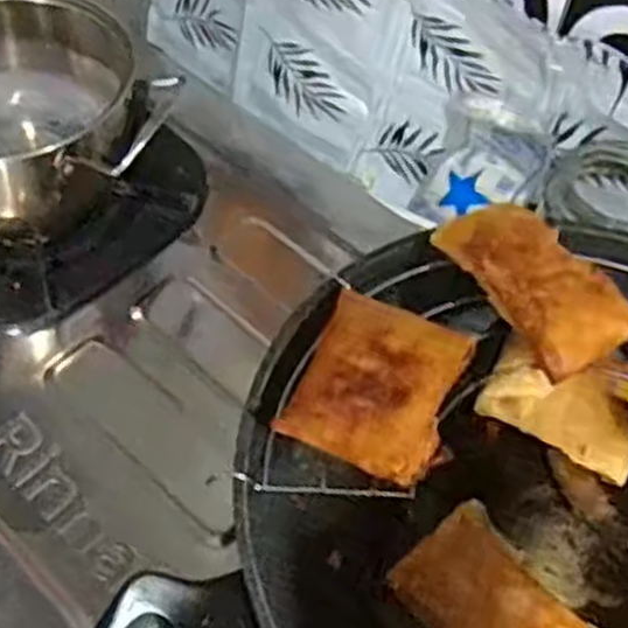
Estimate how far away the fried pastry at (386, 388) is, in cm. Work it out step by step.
Endpoints: (404, 310), (345, 463)
Physical size ≈ 7.4 cm
Size in the image = √((404 − 345)² + (463 − 310)²) = 164 px
Focal length ≈ 920 px
Depth = focal length × physical size ÷ size in the image = 920 × 7.4 ÷ 164 = 41.5 cm
